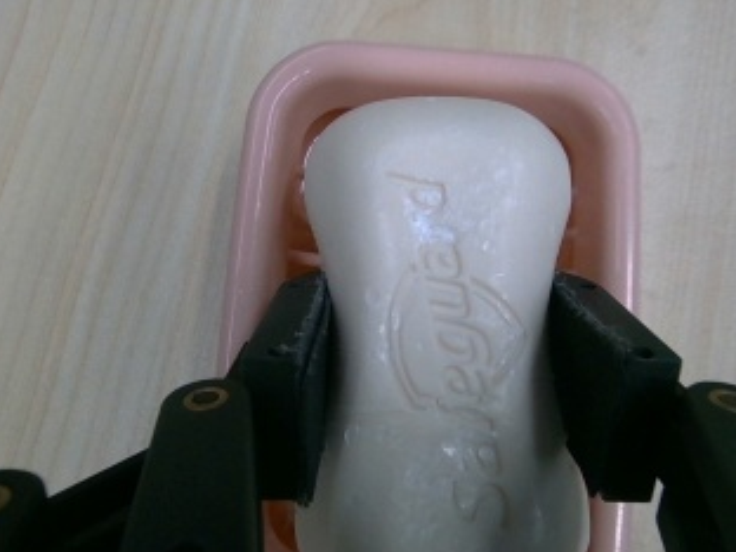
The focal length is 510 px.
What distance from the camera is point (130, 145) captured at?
0.143 metres

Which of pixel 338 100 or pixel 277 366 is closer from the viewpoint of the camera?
pixel 277 366

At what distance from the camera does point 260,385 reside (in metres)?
0.067

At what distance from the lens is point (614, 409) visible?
0.216 feet

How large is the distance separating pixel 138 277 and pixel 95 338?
1.9 cm

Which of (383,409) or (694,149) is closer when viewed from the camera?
(383,409)

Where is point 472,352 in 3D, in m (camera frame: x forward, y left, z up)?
(0.071, -0.015, -0.011)

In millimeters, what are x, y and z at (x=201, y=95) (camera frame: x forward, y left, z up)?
(144, 46, 50)

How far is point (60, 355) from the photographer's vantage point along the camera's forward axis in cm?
13.7

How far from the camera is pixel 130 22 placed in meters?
0.147

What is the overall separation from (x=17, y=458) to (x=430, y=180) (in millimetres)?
130

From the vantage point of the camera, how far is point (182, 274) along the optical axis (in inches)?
5.45

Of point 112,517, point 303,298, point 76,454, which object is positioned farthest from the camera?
point 76,454

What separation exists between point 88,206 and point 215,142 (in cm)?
3.8

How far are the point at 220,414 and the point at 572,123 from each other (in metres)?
0.095

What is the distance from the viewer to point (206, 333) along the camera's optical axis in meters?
0.137

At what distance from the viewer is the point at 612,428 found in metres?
0.066

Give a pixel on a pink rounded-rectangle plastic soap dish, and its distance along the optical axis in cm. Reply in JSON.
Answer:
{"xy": [612, 147], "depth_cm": 10.8}
